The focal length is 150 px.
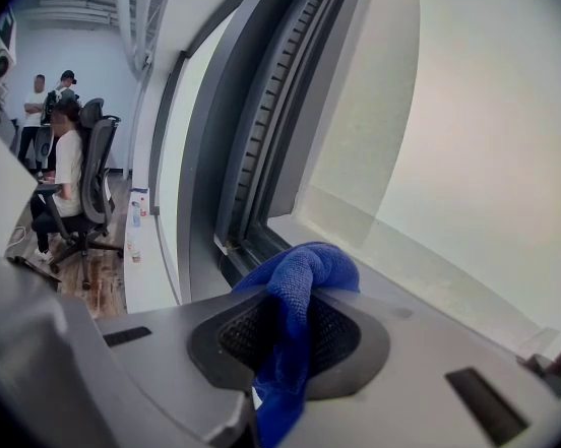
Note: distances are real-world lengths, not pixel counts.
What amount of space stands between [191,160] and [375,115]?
0.196 meters

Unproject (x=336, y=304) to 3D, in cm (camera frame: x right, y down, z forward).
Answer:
(2.9, 4.3, 7.4)

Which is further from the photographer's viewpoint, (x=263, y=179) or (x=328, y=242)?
(x=328, y=242)

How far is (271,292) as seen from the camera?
86mm

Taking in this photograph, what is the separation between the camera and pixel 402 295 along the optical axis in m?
0.116

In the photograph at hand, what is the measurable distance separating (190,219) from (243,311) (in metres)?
0.125

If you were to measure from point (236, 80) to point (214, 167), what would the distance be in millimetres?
86

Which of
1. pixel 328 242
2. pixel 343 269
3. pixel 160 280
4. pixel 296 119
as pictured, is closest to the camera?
pixel 343 269

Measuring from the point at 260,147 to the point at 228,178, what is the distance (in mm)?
43

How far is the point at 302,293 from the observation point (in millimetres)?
81

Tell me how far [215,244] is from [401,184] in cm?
21.4

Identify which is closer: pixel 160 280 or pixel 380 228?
pixel 380 228

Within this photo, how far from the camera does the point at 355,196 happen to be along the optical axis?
144 millimetres

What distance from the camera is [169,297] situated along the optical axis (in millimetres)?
827

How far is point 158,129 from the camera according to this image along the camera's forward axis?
114.4 cm

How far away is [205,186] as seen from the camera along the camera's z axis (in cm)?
14.6

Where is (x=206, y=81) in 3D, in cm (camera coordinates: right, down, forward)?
(-8.5, -15.5, 12.2)

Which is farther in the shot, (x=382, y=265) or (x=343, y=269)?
(x=382, y=265)

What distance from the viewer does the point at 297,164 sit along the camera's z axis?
0.500 feet

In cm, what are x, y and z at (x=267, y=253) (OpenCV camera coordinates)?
(-1.2, 2.9, 14.8)

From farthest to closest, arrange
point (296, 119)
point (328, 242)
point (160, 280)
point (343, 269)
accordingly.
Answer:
point (160, 280) → point (328, 242) → point (296, 119) → point (343, 269)

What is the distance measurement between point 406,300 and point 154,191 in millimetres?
2010

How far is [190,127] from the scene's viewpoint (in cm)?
15.2
